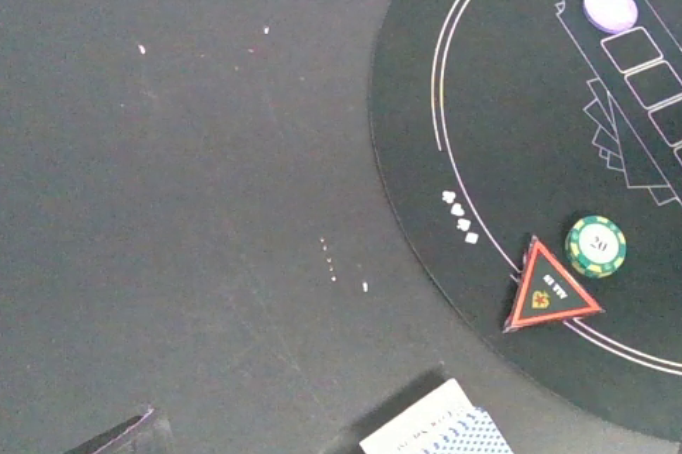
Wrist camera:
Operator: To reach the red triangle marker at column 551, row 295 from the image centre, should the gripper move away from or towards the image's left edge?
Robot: away from
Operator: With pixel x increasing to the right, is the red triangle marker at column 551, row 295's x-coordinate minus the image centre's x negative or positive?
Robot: positive
